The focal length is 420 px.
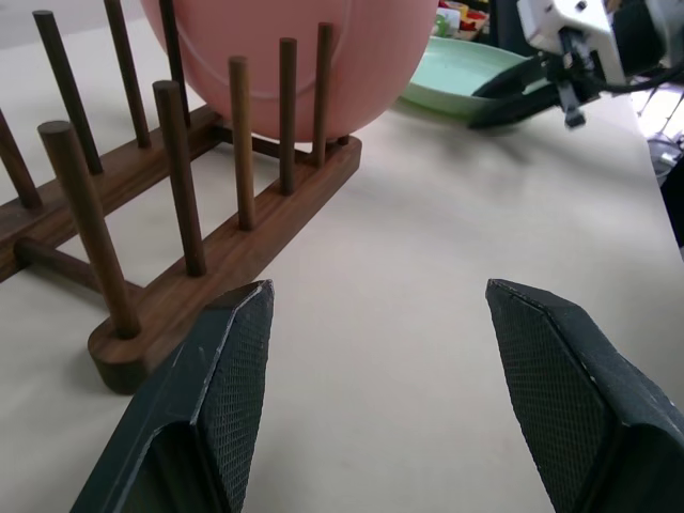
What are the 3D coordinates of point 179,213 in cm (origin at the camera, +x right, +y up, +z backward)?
(-6.0, 1.7, -15.4)

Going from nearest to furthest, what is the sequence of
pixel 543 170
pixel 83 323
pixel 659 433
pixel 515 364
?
pixel 659 433, pixel 515 364, pixel 83 323, pixel 543 170

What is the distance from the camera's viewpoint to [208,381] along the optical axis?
0.208 ft

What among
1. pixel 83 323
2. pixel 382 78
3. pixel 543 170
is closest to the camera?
pixel 83 323

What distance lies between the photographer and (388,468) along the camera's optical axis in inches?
5.46

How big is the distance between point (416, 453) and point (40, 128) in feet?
0.476

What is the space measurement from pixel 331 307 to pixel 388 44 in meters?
0.134

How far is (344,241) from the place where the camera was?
232mm

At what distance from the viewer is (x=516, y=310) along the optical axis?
0.287ft

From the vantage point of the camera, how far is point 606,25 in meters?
0.275

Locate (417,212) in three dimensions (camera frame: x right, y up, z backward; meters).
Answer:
(0.046, 0.029, -0.261)

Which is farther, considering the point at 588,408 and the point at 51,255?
the point at 51,255

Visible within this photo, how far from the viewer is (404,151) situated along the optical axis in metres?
0.322

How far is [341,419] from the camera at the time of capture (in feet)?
0.494

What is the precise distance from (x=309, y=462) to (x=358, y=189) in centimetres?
17.7

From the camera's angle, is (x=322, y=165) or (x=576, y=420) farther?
(x=322, y=165)

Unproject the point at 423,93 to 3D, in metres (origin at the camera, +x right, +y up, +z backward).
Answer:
(0.072, 0.146, -0.371)

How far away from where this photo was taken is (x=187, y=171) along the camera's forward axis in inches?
5.77

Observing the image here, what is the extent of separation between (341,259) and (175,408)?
164mm

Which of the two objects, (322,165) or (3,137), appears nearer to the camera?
(3,137)

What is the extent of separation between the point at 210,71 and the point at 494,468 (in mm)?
255

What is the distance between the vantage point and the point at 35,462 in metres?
0.131

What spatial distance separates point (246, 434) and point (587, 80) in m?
0.324
